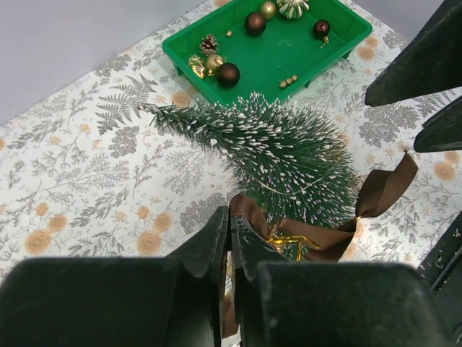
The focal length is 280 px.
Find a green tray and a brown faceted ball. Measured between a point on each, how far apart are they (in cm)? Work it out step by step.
Green tray: at (287, 50), depth ≈ 62.1 cm
Brown faceted ball: at (255, 21), depth ≈ 59.9 cm
Offset in the image plane ≈ 9.0 cm
Depth offset = 62.1 - 59.9 = 2.2 cm
Straight-line distance = √(offset in the image plane² + depth offset²) = √(9.0² + 2.2²) = 9.3 cm
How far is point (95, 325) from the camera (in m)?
0.029
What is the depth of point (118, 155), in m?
0.521
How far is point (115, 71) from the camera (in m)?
0.589
